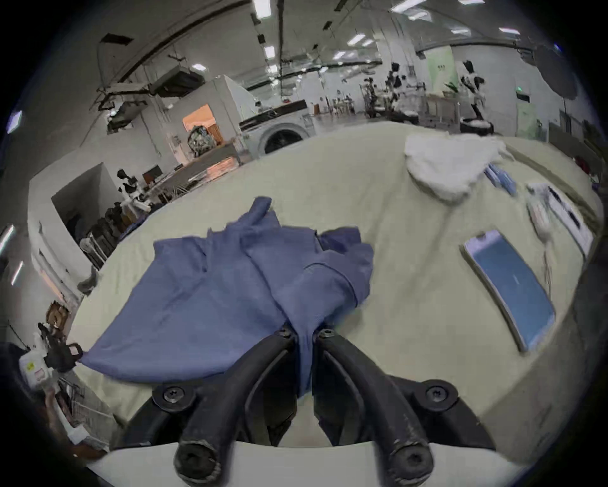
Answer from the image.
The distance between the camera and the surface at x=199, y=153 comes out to one hundred twenty-four centimetres.
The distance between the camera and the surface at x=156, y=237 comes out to fifty-three centimetres.
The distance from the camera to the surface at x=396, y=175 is thirty-two centimetres.
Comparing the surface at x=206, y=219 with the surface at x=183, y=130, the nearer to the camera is the surface at x=206, y=219.
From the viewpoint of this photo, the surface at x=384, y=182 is thirty-one centimetres away.
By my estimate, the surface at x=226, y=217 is forty-one centimetres from the camera.
